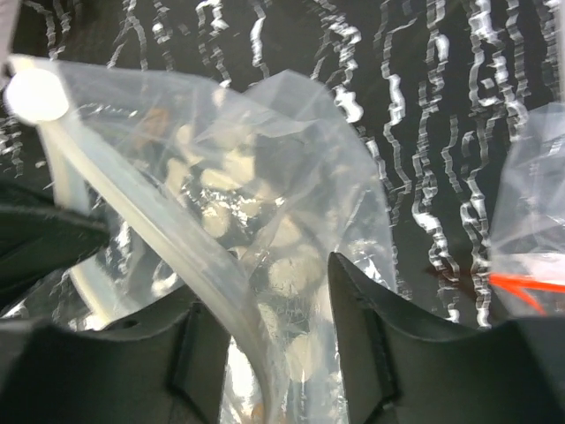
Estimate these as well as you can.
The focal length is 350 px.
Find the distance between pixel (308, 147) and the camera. about 332 mm
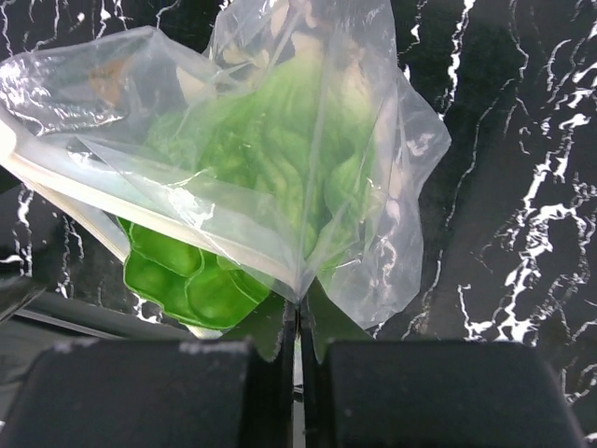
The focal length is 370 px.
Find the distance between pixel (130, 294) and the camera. about 356 mm
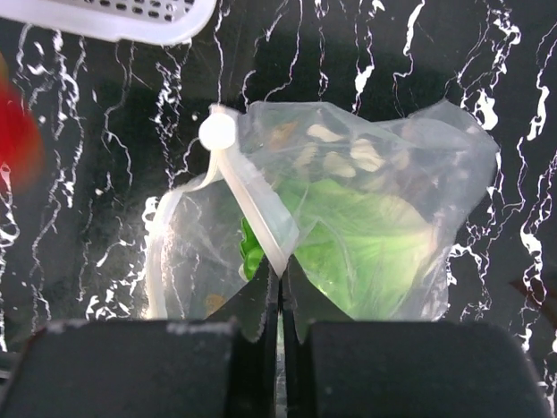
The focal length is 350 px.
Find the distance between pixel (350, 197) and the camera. about 334 mm
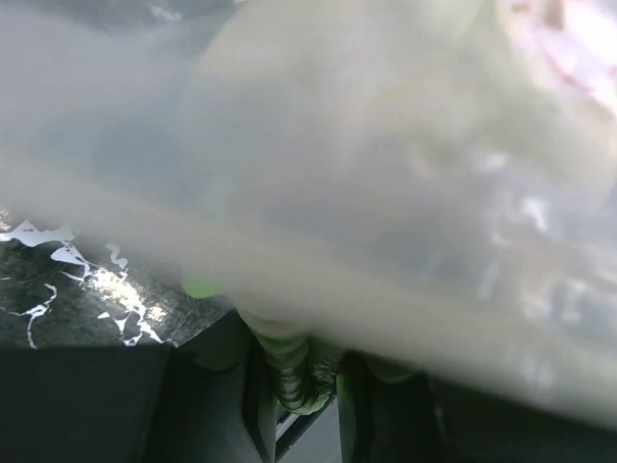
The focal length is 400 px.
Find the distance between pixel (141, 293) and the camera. about 187 mm
